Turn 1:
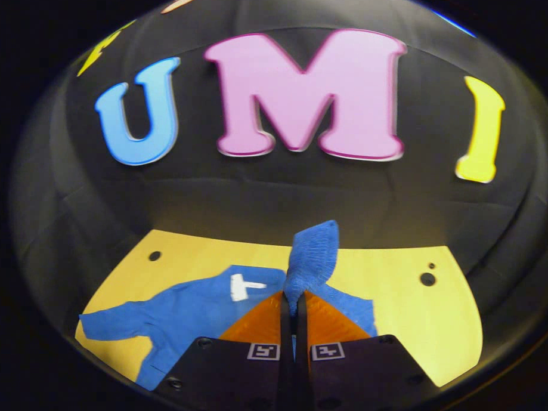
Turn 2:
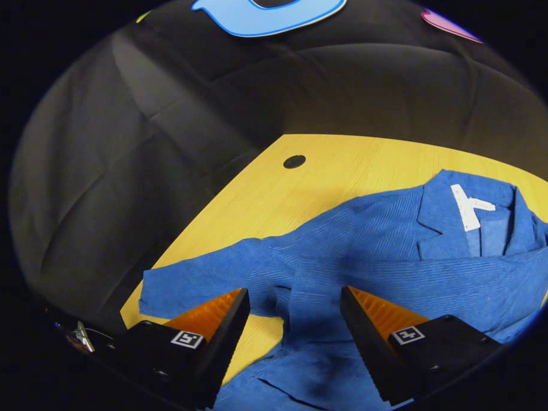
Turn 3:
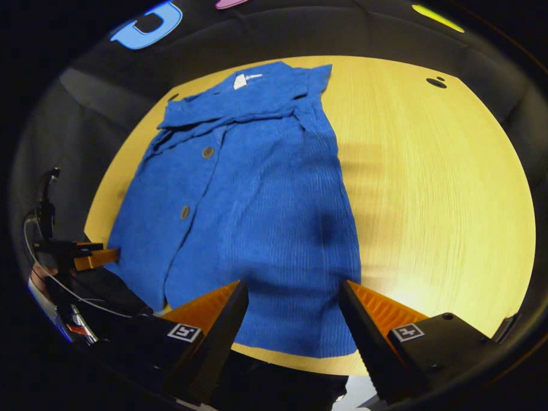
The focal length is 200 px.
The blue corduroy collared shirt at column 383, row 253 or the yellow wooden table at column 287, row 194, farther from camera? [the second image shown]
yellow wooden table
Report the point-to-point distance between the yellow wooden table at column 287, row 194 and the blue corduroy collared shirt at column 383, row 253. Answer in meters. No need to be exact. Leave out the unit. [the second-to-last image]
0.22
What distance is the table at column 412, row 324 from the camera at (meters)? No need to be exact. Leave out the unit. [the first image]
0.25
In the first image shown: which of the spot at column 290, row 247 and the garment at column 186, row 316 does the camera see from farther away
spot at column 290, row 247
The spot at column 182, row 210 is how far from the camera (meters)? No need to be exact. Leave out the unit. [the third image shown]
0.24
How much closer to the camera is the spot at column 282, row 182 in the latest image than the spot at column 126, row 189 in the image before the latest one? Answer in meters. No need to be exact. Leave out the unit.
0.36
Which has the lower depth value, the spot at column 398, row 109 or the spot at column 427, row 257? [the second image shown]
spot at column 427, row 257
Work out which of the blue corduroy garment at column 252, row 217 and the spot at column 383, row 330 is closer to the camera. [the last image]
spot at column 383, row 330
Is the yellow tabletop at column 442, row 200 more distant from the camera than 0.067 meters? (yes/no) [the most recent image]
Yes
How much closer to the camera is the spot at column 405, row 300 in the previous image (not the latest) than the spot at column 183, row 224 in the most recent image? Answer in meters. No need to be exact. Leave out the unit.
0.09
